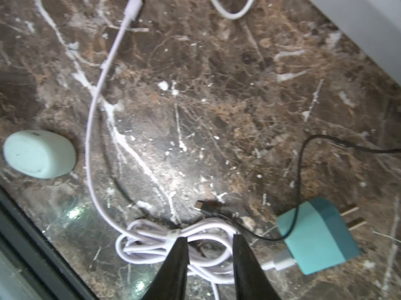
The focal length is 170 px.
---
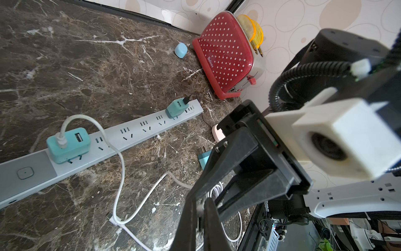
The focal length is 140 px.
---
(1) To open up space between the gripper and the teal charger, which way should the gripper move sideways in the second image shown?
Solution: right
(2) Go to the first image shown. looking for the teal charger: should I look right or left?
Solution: right
